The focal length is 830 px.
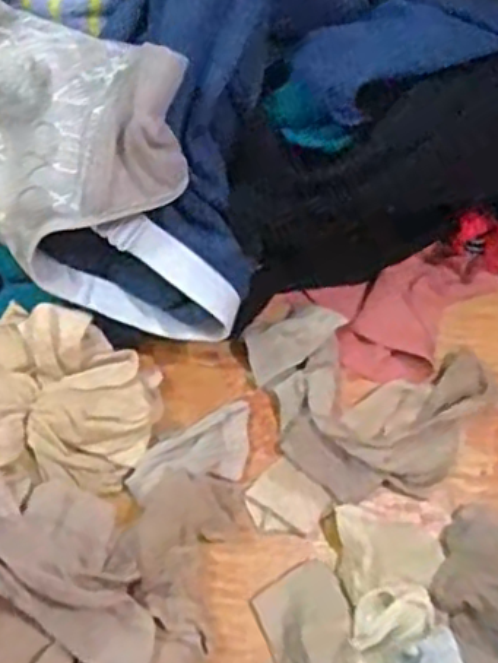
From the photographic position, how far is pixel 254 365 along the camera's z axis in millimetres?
640

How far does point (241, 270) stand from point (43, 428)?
0.171 meters

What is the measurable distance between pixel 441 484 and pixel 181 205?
0.276 m

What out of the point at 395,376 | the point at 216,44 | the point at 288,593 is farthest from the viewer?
the point at 395,376

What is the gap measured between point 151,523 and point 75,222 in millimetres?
210

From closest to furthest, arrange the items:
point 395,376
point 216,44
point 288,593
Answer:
point 216,44
point 288,593
point 395,376

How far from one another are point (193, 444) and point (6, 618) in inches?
6.31

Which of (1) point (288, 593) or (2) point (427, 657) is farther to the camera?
(1) point (288, 593)

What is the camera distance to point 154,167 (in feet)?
1.633

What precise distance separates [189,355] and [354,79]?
243mm

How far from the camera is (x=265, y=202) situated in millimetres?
559

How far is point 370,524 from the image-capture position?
59.9 cm

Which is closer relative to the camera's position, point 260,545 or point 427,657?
point 427,657

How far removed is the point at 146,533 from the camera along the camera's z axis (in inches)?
22.83

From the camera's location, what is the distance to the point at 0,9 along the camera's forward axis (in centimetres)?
56.6

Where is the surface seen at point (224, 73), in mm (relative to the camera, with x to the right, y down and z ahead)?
(-16, -163, 507)

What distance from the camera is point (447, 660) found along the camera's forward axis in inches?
21.34

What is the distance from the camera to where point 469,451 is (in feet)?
2.115

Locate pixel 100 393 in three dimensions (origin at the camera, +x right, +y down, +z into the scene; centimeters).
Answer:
(-10.2, 4.0, 57.5)

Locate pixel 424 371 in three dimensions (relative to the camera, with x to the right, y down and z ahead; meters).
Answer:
(0.131, 0.026, 0.655)

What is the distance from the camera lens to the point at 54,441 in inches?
22.74

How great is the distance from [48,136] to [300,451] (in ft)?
0.931

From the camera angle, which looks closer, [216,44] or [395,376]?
[216,44]
